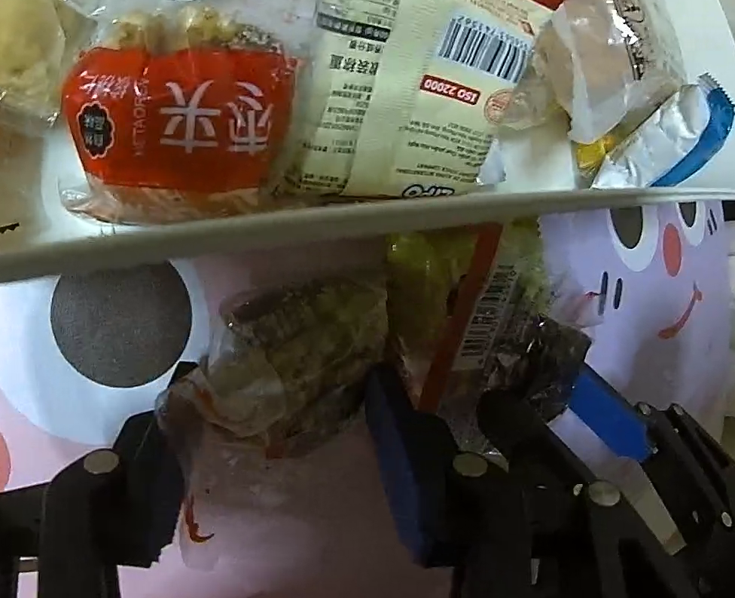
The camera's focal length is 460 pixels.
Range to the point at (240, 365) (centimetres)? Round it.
The z-distance from the camera to the point at (240, 365) is 11 cm.
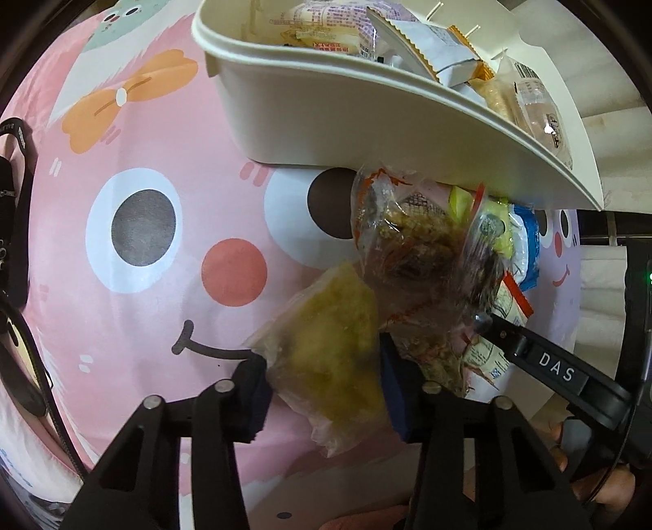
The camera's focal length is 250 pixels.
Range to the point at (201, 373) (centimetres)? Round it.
The z-distance from the camera to the point at (201, 373) is 11 cm.
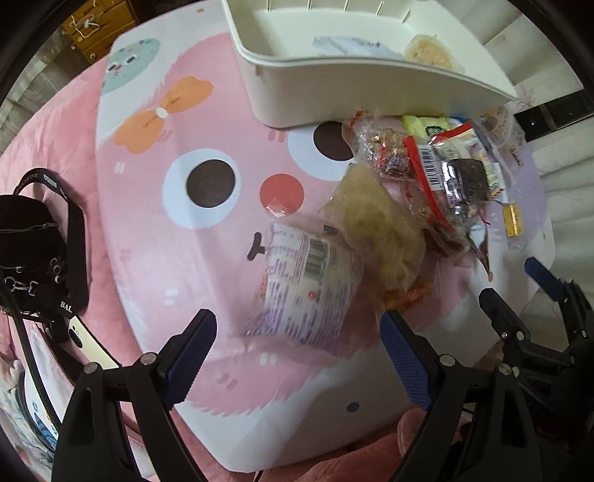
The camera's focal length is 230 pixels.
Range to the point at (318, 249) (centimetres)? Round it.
The z-distance from the camera to the point at (318, 249) is 14 cm.
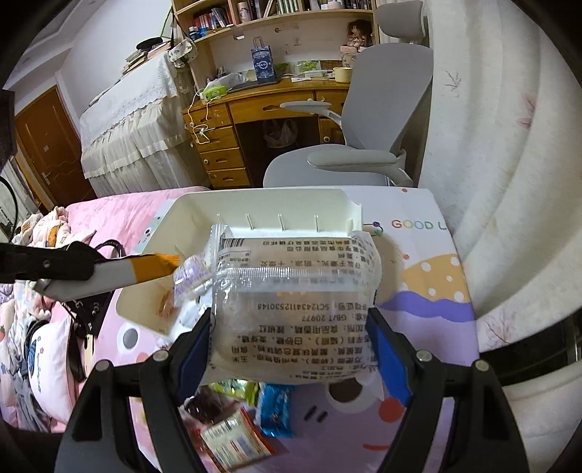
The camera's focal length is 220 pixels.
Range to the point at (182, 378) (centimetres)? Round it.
The z-distance from the camera to the point at (182, 378) is 6 cm.
